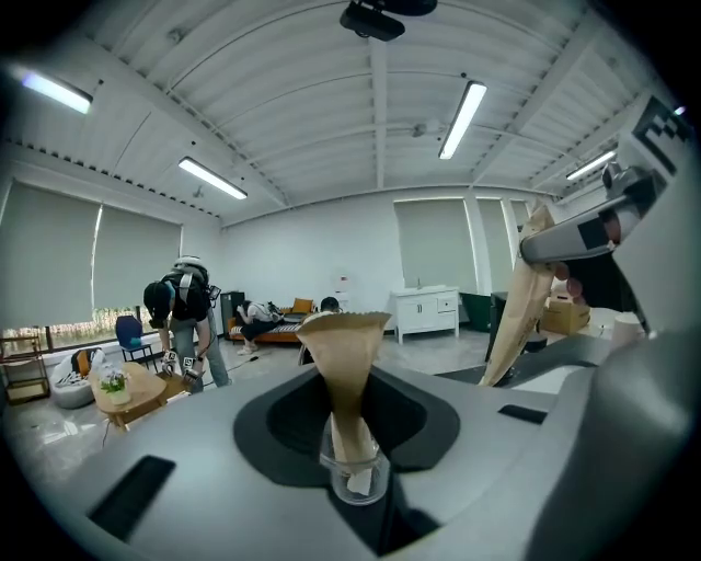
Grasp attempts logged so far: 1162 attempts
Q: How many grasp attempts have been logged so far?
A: So far, 1162 attempts have been logged.
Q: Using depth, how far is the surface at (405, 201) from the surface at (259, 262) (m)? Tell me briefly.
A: About 3.15 m.
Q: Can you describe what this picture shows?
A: A fisheye view of a bright white room shows a gripper in front with a brown paper item and a clear container, another gripper at the right, and people in the background.
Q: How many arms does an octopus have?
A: An octopus has eight arms.
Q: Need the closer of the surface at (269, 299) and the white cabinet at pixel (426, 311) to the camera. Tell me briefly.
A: the white cabinet at pixel (426, 311)
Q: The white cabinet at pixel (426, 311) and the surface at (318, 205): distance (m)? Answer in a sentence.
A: They're about 2.69 m apart.
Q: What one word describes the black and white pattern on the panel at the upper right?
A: Checkered
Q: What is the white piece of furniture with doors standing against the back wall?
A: A cabinet
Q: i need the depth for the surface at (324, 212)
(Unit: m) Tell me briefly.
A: Depth: 2.99 m.
